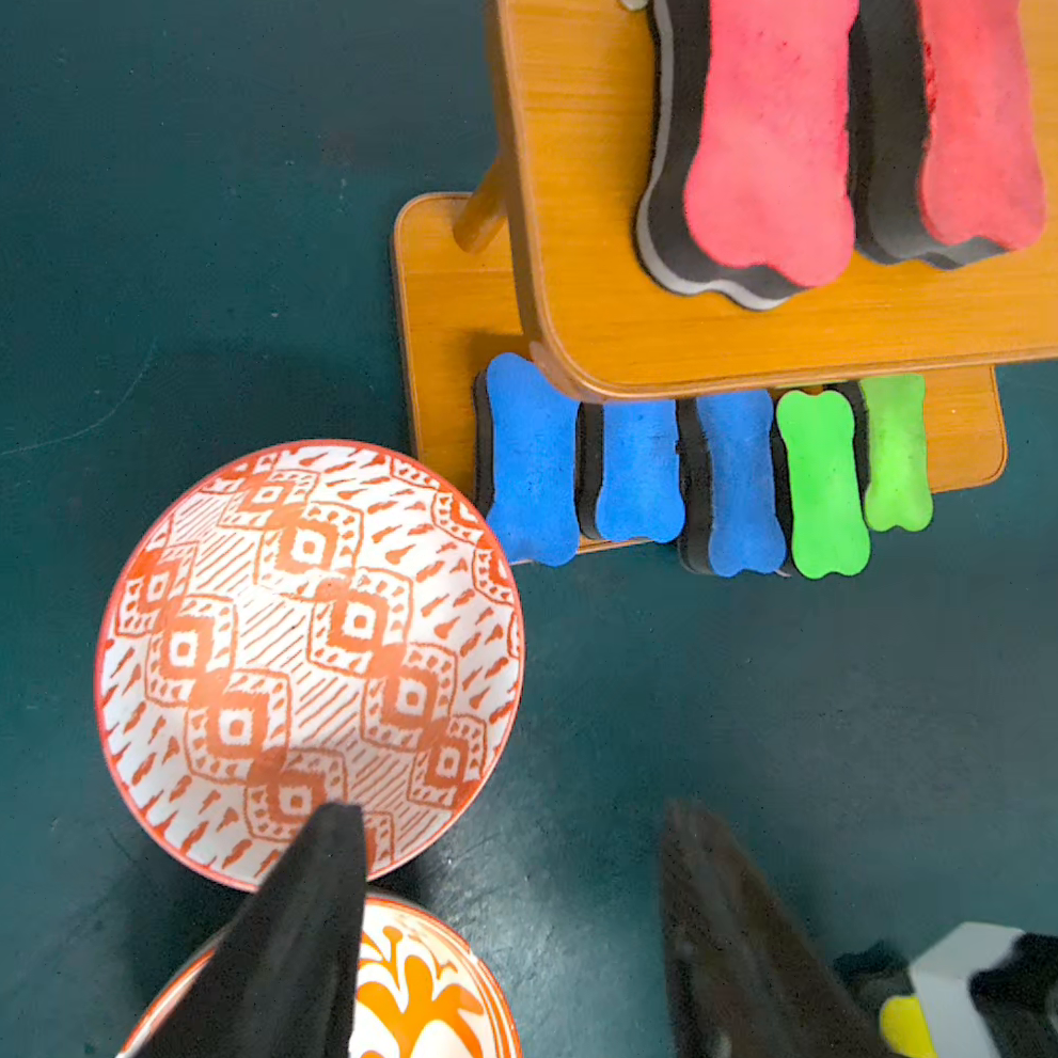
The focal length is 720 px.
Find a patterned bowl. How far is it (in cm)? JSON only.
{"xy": [309, 634], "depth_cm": 24.0}
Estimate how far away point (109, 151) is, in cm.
24.8
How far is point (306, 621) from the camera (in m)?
0.24
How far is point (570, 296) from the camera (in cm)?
13.9
